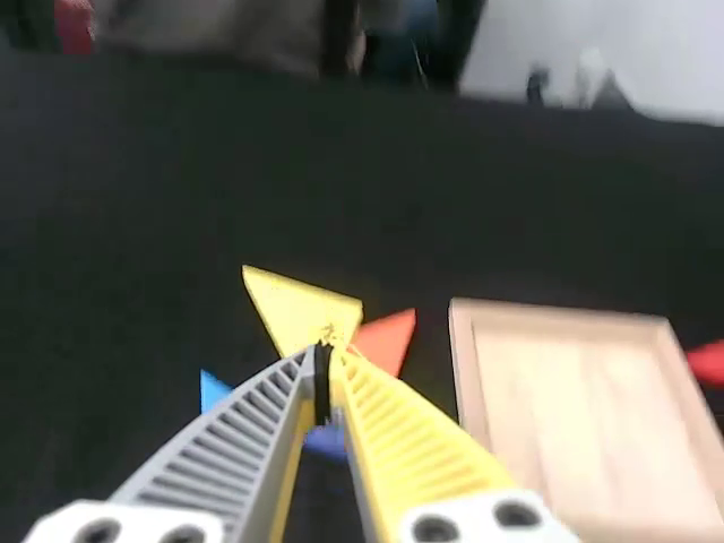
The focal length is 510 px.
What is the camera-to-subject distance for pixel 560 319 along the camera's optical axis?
0.952 ft

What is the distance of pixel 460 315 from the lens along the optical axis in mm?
280

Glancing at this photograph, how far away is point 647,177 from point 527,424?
0.252m

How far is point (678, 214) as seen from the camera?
368mm

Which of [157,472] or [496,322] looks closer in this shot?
[157,472]

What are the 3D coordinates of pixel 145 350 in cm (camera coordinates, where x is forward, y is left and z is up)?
(25.1, 9.9, -4.1)

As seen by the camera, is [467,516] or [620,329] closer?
[467,516]

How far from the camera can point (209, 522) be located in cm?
7.0

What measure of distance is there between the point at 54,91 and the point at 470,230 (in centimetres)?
32.5

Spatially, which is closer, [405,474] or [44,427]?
[405,474]

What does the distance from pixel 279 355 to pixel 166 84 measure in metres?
0.270

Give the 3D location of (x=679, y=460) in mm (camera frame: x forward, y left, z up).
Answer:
(240, -154, -91)

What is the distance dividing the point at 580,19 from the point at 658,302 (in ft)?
3.553

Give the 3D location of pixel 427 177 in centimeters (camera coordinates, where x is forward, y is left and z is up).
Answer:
(36.7, -5.5, 6.3)

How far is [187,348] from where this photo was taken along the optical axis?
0.833 ft

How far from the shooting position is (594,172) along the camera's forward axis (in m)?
0.392

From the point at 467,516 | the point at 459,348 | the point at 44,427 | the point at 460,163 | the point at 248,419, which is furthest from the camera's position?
the point at 460,163

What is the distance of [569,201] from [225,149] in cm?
24.5

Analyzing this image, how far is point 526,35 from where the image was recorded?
4.341ft

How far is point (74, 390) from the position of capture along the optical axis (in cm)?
23.4

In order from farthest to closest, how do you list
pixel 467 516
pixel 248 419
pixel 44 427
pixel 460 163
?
1. pixel 460 163
2. pixel 44 427
3. pixel 248 419
4. pixel 467 516

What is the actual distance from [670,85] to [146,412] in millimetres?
1067

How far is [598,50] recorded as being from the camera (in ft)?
3.648
